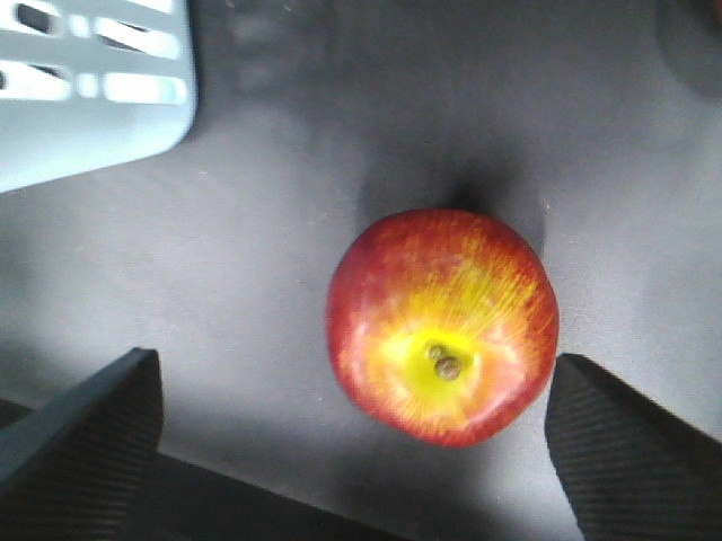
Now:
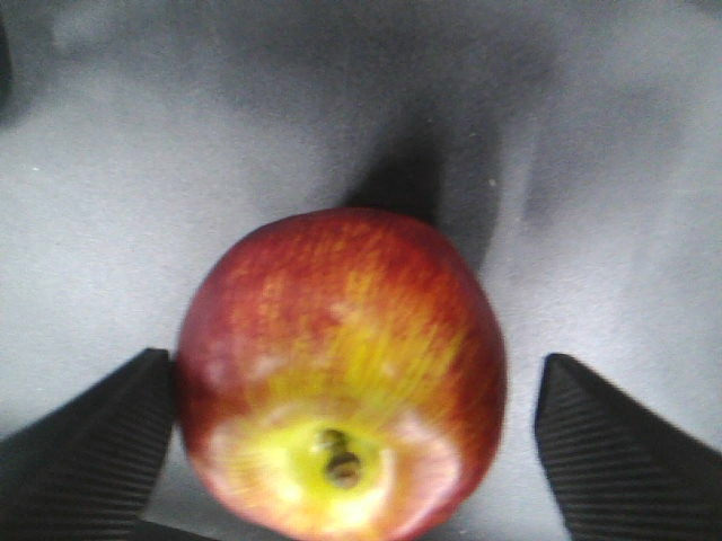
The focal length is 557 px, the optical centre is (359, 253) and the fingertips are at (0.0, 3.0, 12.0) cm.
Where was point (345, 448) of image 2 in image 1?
[448, 354]
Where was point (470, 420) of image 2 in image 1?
[536, 342]
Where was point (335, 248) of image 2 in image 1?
[452, 224]
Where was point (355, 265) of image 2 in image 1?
[467, 233]
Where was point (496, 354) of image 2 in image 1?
[554, 306]
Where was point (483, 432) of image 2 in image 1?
[543, 352]
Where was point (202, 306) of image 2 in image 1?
[357, 256]
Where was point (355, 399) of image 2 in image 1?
[465, 313]
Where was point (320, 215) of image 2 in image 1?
[436, 207]
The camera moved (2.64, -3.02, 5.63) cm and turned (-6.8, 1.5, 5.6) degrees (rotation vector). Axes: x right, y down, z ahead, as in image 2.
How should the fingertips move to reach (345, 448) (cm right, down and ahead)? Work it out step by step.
Match in image 1: (448, 354)
Lens distortion: small
With the camera's turn undone = (448, 354) rotated by (6.8, -1.5, -5.6) degrees = (438, 278)
Shift in y = 278 − 448 = -170 px
Pixels from centre = 278 − 253 = 25 px
Depth = (focal length × move down − pixels from centre × move ahead) ÷ shift = (557 × (-3.02) − 25 × 5.63) ÷ (-170) = (-1682.14 − 140.75) ÷ (-170) = -1822.89 ÷ (-170) = 10.7 cm
Right of the camera = (x − centre x) × depth ÷ focal length = (345 − 359) × 10.7 ÷ 557 = -0.3 cm
Down from the camera = (y − centre y) × depth ÷ focal length = (448 − 253) × 10.7 ÷ 557 = 3.7 cm
From the fingertips = (right, down, depth) − fingertips = (-0.3, 3.7, 10.7) − (0.0, 3.0, 12.0) = (-0.3, 0.7, -1.3) cm
Is that point where the fingertips would close? yes
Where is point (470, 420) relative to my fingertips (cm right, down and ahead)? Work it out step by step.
Match in image 1: (536, 342)
Lens distortion: small
With the camera's turn undone = (536, 342) rotated by (6.8, -1.5, -5.6) degrees = (523, 258)
Shift in y = 258 − 420 = -162 px
Pixels from centre = 258 − 253 = 5 px
Depth = (focal length × move down − pixels from centre × move ahead) ÷ shift = (557 × (-3.02) − 5 × 5.63) ÷ (-162) = (-1682.14 − 28.15) ÷ (-162) = -1710.29 ÷ (-162) = 10.6 cm
Right of the camera = (x − centre x) × depth ÷ focal length = (470 − 359) × 10.6 ÷ 557 = 2.1 cm
Down from the camera = (y − centre y) × depth ÷ focal length = (420 − 253) × 10.6 ÷ 557 = 3.2 cm
From the fingertips = (right, down, depth) − fingertips = (2.1, 3.2, 10.6) − (0.0, 3.0, 12.0) = (2.1, 0.2, -1.4) cm
Is that point where the fingertips would close? maybe
